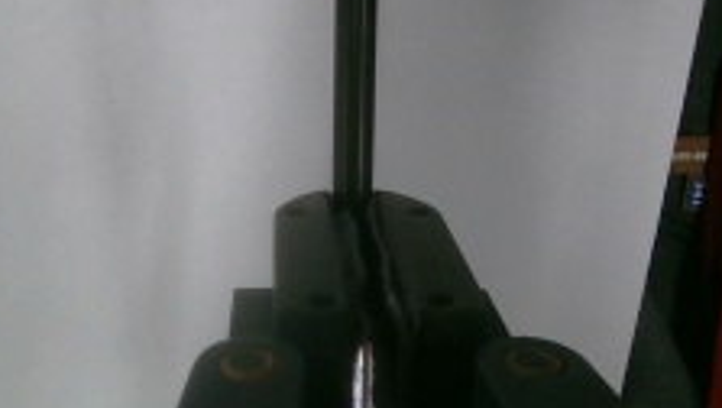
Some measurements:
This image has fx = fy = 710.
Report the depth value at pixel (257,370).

Estimated at 6.9 centimeters.

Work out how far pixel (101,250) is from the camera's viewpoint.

Approximately 14.5 centimeters.

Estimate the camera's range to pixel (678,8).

Depth: 17.9 centimeters.

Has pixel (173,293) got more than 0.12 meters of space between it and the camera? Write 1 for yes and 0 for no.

1

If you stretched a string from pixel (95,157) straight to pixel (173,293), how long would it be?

3.4 centimeters

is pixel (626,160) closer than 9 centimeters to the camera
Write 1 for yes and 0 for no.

0

